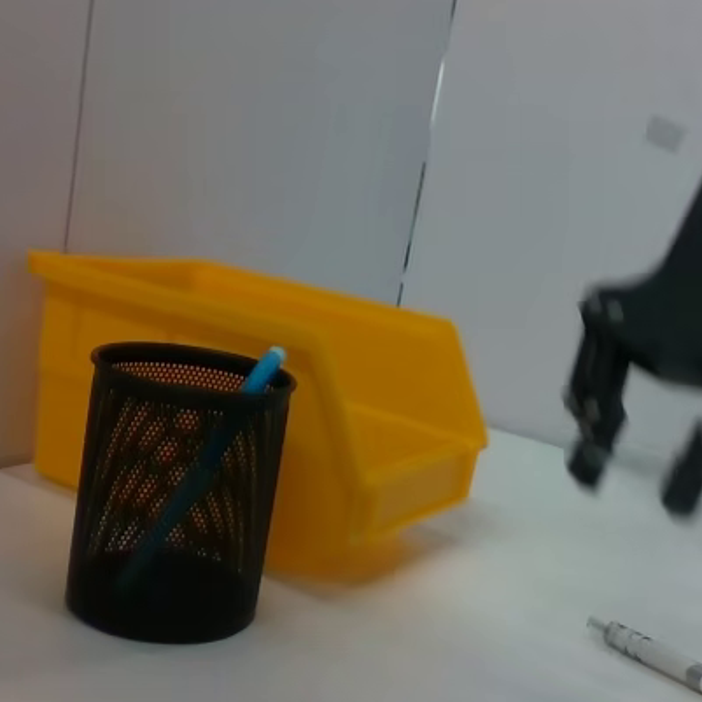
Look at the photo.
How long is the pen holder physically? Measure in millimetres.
Around 128 mm.
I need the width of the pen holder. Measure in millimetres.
Around 76 mm.
